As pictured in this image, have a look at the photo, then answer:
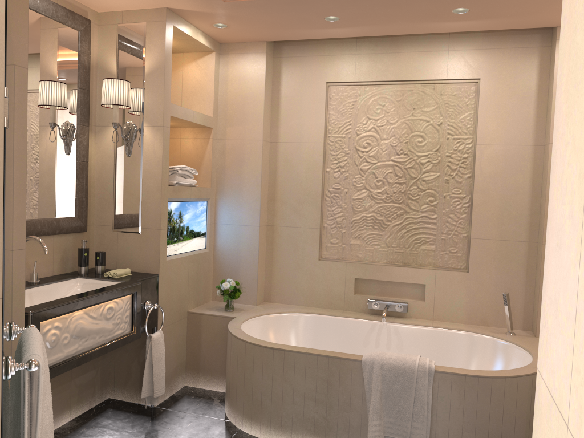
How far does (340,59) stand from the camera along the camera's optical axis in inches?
146

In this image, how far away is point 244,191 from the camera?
380cm

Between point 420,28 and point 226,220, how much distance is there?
192 centimetres

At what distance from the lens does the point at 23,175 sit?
1.78 metres

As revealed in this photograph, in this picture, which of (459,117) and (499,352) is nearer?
(499,352)

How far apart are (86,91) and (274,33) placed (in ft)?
4.29

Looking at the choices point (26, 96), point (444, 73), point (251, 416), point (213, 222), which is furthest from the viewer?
point (213, 222)

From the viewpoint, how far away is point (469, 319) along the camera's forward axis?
3504 millimetres

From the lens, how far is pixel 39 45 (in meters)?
2.76

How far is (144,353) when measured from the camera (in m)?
3.23

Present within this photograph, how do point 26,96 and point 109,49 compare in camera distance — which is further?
point 109,49

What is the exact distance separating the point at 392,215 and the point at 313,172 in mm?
666

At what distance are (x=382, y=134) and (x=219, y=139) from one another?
4.00ft

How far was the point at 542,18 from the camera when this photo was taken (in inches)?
119

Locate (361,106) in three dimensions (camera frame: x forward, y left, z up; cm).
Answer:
(369, -51, 82)

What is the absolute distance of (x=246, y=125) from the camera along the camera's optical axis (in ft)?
12.4

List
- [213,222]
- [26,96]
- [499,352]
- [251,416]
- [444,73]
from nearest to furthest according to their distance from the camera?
1. [26,96]
2. [251,416]
3. [499,352]
4. [444,73]
5. [213,222]

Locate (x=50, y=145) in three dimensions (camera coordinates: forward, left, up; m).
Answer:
(2.88, 1.38, 0.42)

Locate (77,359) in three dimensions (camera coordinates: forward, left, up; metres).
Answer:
(2.42, 1.03, -0.67)

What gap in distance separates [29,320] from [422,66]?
9.42 ft

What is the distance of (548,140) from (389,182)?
1.05 metres

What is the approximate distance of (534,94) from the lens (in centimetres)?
333
